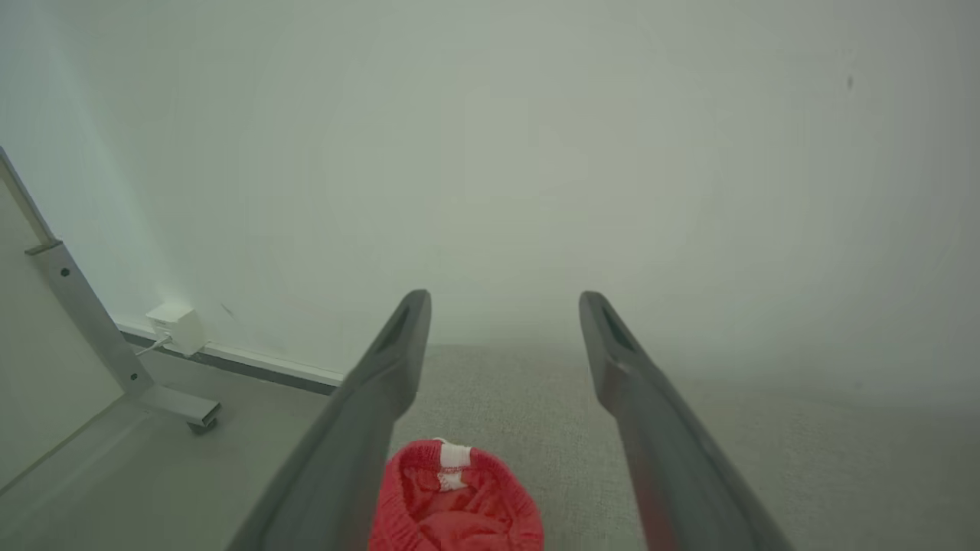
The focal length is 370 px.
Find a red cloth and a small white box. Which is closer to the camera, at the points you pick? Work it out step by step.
Red cloth: pixel (481, 517), depth ~ 19.6 cm
Small white box: pixel (174, 320), depth ~ 73.2 cm
Comparison: 19.6 < 73.2
Closer: red cloth
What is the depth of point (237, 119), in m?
0.512
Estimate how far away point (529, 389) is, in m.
0.334
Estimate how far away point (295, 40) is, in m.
0.439
